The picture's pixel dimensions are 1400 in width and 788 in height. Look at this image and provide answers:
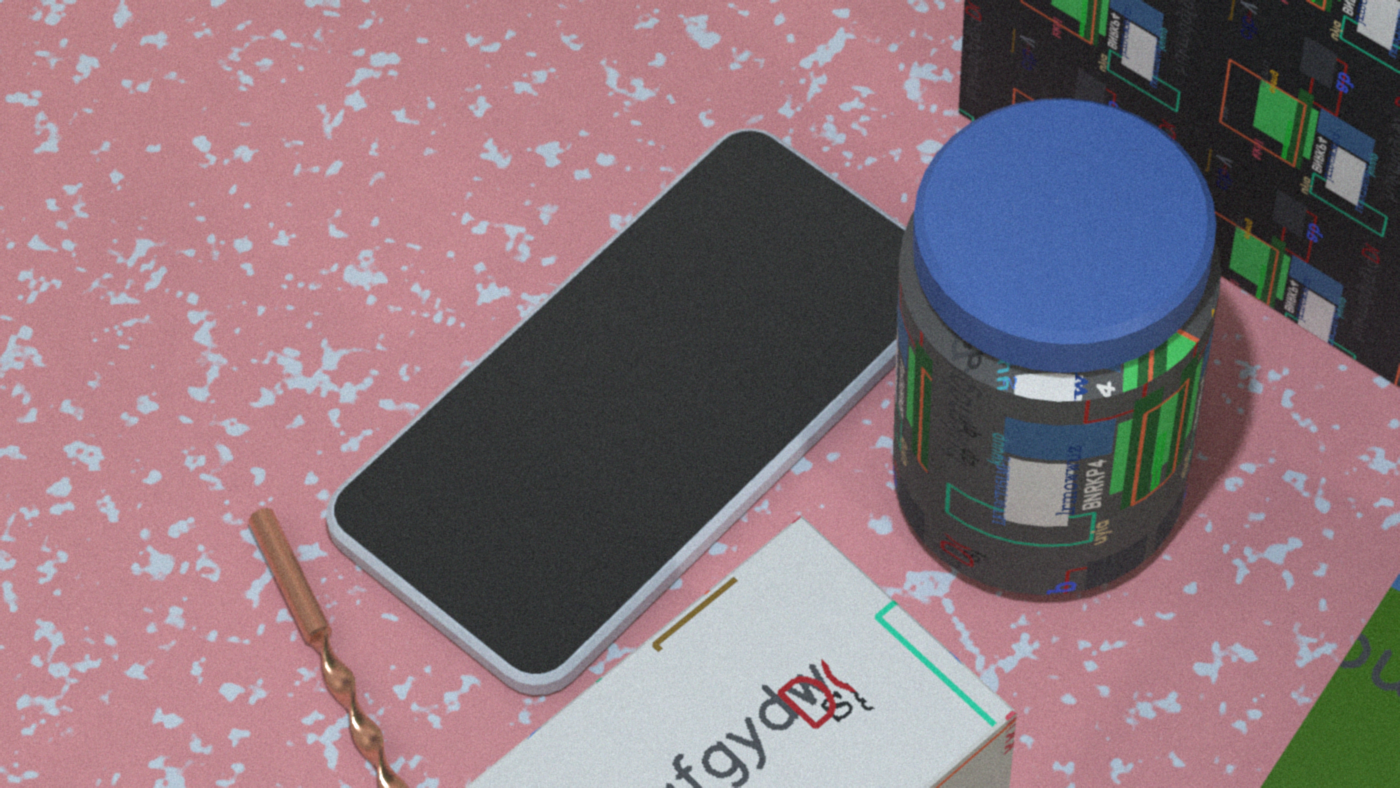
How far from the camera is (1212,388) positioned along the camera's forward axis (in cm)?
88.2

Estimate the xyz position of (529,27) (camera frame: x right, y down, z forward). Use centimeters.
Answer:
(-4.5, -9.6, 94.8)

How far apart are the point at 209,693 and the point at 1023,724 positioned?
0.189m

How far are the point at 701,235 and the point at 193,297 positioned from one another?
0.420 feet

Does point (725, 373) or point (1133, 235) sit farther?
point (725, 373)

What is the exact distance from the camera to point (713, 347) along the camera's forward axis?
88.3 cm

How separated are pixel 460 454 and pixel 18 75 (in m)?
0.172

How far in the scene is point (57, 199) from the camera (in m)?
0.922

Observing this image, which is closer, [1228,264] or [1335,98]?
[1335,98]

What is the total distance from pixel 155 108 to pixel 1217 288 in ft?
0.979

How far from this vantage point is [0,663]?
2.790ft

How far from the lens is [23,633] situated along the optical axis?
2.804 feet

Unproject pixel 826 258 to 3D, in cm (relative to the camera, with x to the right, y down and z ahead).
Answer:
(3.1, -3.4, 89.6)

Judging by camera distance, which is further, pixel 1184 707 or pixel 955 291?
pixel 1184 707

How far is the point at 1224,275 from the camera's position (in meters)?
0.897

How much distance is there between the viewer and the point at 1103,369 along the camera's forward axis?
2.538ft

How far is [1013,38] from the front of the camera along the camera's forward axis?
887 mm
